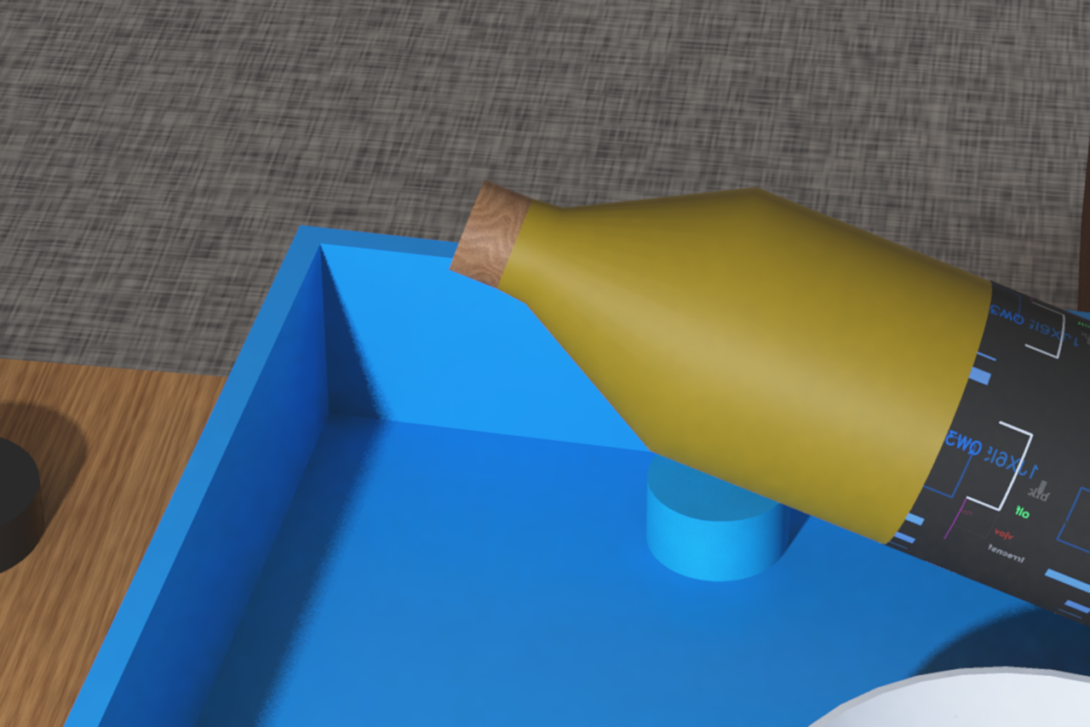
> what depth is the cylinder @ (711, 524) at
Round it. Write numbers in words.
one hundred eighteen centimetres
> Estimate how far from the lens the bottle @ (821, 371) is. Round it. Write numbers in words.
one hundred seven centimetres
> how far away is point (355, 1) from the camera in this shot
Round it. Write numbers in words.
three hundred thirty-six centimetres
